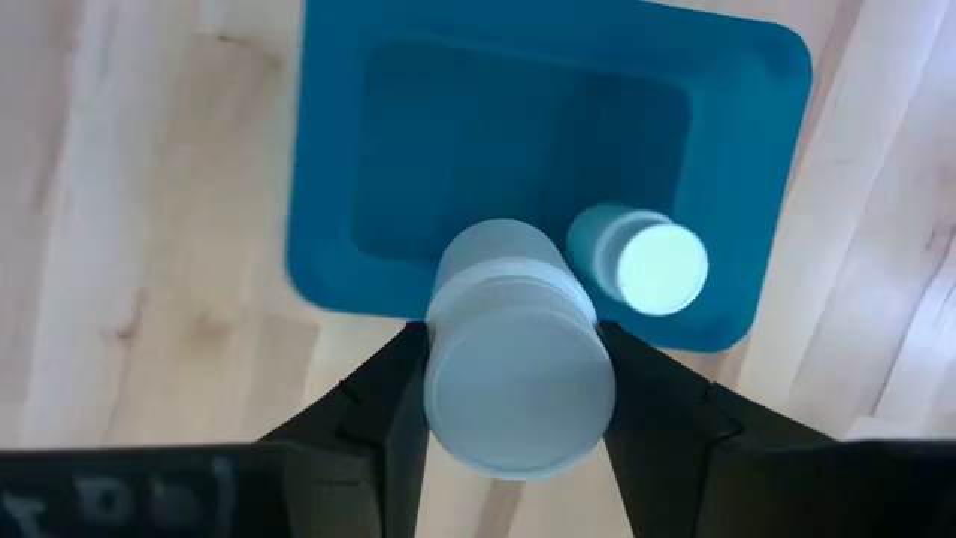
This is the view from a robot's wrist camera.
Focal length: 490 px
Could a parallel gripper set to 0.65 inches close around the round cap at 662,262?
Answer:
No
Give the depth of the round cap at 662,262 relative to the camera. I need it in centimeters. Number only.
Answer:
18.5
